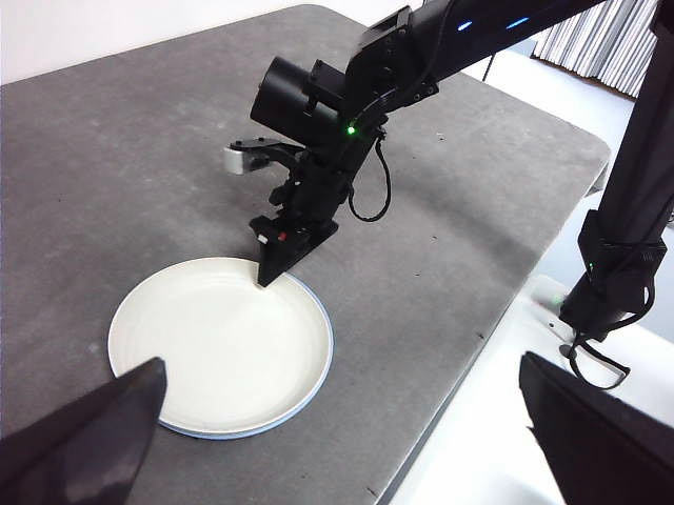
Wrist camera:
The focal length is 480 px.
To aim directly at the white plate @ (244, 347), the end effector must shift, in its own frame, down.
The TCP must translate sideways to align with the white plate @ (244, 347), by 10 cm left.
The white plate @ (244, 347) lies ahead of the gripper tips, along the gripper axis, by 31 cm.
